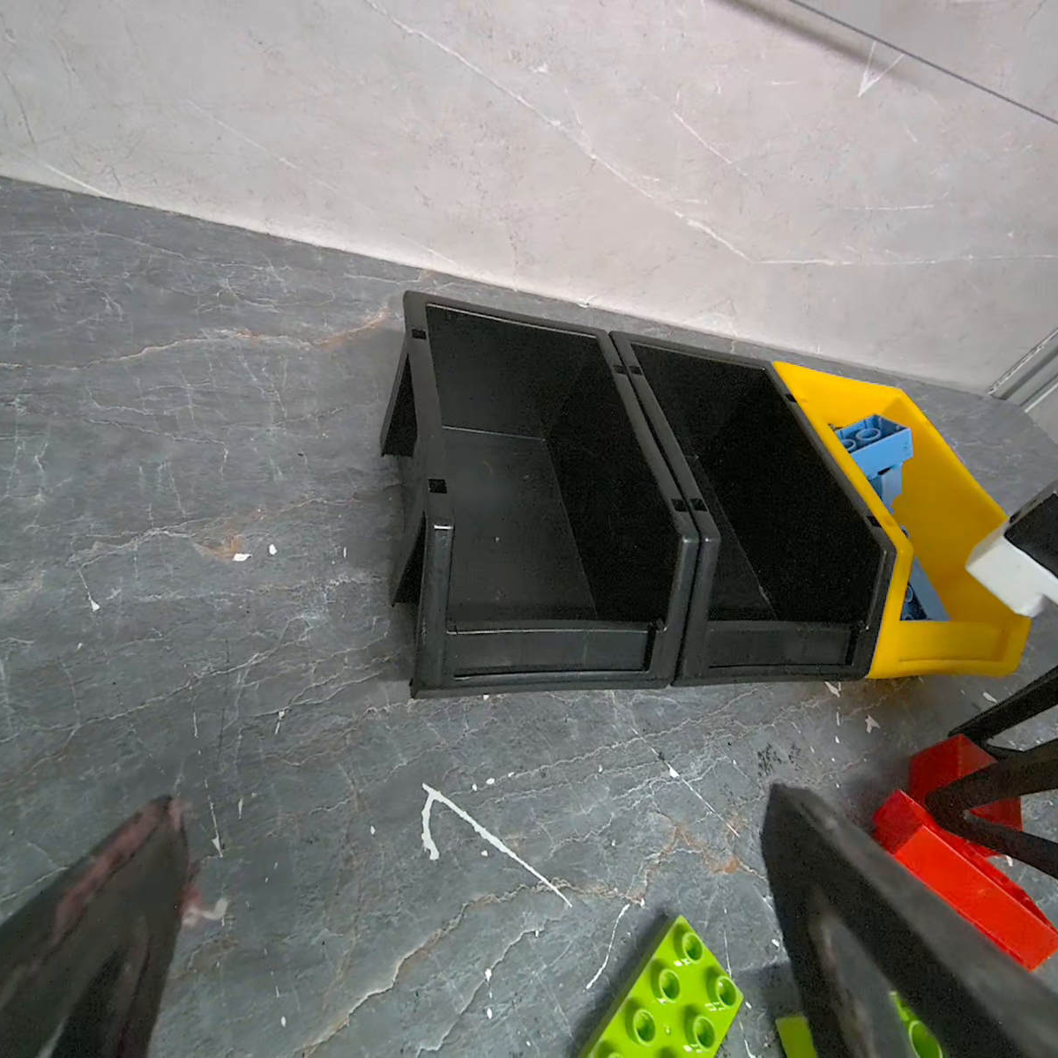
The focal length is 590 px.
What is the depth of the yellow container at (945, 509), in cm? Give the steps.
Actual size ≈ 18.4 cm
Edges: (872, 383), (961, 673)
Size in the image = √((961 - 872)² + (673 - 383)²) = 303 px
Distance = focal length × actual size / size in the image = 590 × 18.4 / 303 = 35.8 cm
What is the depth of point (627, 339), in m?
0.34
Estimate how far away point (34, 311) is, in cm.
32.5
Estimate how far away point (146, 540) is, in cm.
26.4
